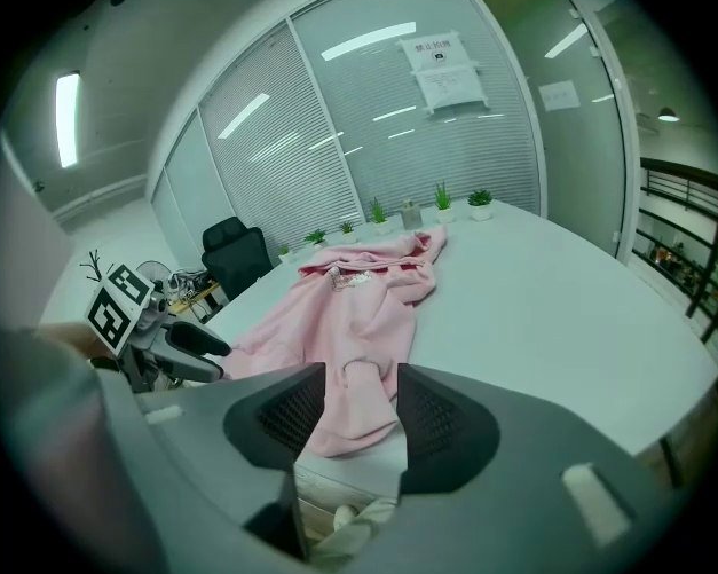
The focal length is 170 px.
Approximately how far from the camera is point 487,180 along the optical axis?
717mm

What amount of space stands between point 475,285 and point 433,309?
78 millimetres

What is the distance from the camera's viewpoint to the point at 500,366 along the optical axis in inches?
4.76

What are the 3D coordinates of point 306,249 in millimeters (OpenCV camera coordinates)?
(-283, -202, 895)

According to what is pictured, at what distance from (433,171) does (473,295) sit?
2.938 feet

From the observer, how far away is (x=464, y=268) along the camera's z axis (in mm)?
266

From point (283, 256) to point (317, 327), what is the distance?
0.56 meters

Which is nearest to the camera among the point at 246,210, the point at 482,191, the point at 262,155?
the point at 482,191

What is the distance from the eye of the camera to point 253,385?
6.0cm

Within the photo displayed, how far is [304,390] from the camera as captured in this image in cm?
7.6

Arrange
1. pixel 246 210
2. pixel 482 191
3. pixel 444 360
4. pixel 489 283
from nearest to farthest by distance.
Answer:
pixel 444 360, pixel 489 283, pixel 482 191, pixel 246 210

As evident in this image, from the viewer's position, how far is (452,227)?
1.484ft

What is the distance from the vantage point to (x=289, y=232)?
49.33 inches

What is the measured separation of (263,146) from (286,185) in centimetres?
34.5

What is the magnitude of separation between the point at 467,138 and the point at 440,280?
3.113ft

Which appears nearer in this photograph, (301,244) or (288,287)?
(288,287)

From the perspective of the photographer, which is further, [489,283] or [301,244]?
[301,244]

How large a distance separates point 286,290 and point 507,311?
18.78 inches

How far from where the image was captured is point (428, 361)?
157mm

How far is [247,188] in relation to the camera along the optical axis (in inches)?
44.28

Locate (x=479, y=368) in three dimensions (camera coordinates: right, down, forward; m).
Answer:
(0.107, 0.074, 0.129)

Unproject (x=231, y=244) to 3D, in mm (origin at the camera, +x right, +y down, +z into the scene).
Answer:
(-979, -320, 1138)

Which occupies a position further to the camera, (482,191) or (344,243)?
(344,243)
